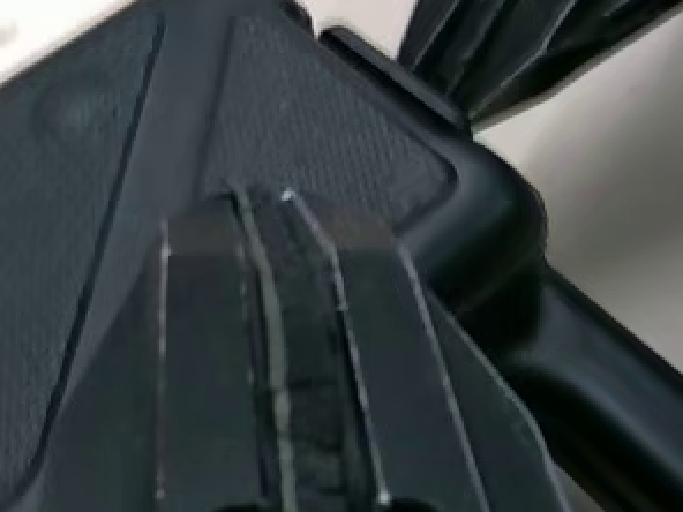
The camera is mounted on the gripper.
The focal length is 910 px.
What distance separates the spot at (418, 107) from the camera? Say it as you would aloud.
=> Twelve centimetres
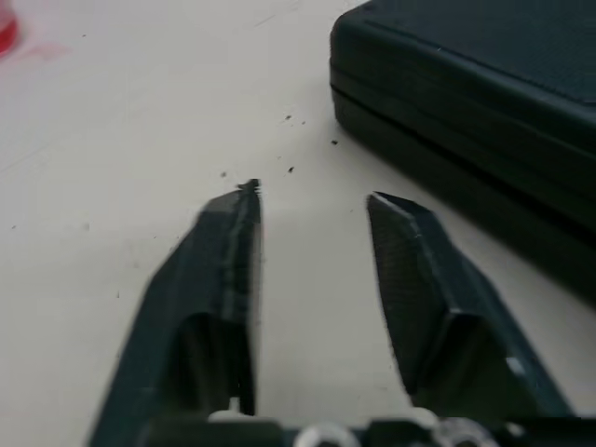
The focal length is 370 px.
What distance separates the spot at (236, 406) from the camera? Say it as you would aloud.
=> Seven centimetres
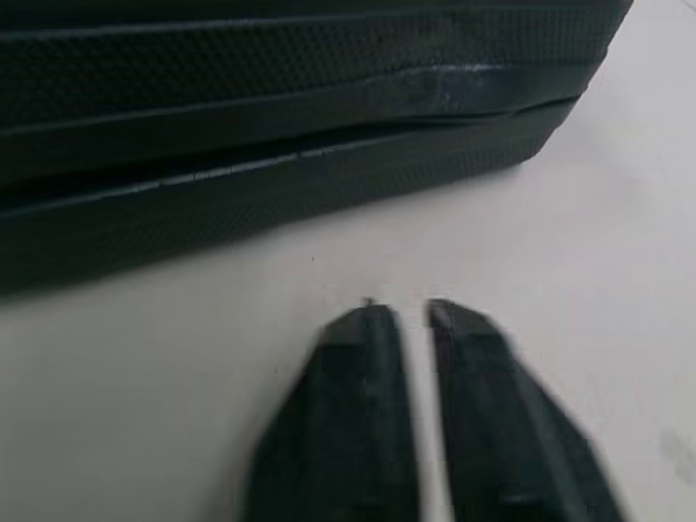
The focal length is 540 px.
What distance separates the spot at (361, 260) from the camera? Say it as you would aloud.
=> Twelve centimetres
